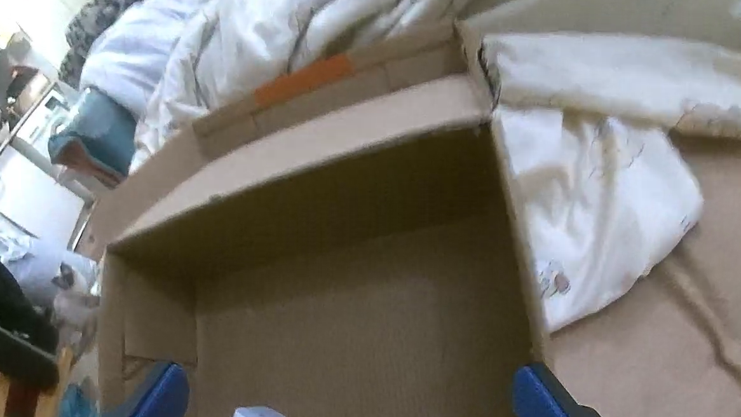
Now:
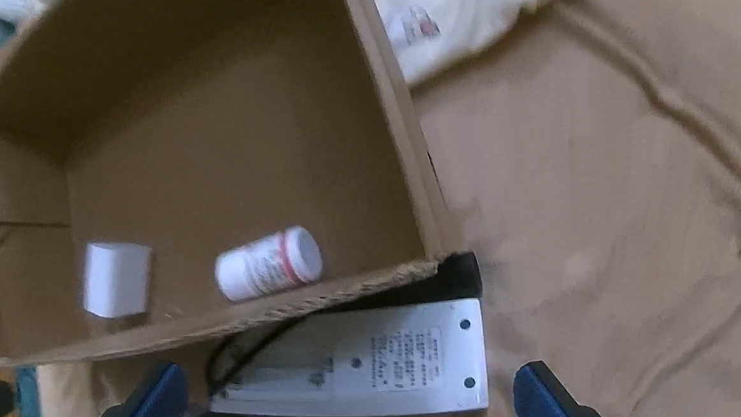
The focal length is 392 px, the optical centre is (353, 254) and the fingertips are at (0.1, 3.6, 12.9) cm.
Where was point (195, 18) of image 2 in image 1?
[360, 222]
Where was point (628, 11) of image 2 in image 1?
[719, 265]
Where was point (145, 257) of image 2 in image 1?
out of view
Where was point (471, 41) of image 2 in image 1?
[595, 303]
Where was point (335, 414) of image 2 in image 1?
out of view
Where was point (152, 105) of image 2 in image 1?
[301, 285]
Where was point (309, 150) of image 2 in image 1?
[450, 377]
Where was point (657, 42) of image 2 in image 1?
[734, 298]
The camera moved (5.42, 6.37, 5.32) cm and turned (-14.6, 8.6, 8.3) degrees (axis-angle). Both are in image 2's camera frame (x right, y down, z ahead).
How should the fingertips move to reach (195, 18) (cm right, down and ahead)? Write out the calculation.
Same point in image 1: (360, 222)
Lens distortion: too large to triangulate
Depth by eye ~ 19.6 cm
Right of the camera ~ -9.8 cm
Down from the camera ~ -14.6 cm
From the fingertips = (right, down, depth) - fingertips = (-9.8, -14.6, 19.6) - (0.1, 3.6, 12.9) = (-9.9, -18.2, 6.7) cm
Would closing now pinch that exact spot? no
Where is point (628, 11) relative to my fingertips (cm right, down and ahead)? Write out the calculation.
Same point in image 1: (719, 265)
Lens distortion: too large to triangulate
Depth by eye ~ 14.8 cm
Right of the camera ~ 15.6 cm
Down from the camera ~ -13.7 cm
From the fingertips = (right, down, depth) - fingertips = (15.6, -13.7, 14.8) - (0.1, 3.6, 12.9) = (15.5, -17.3, 1.9) cm
Would closing now pinch that exact spot? no
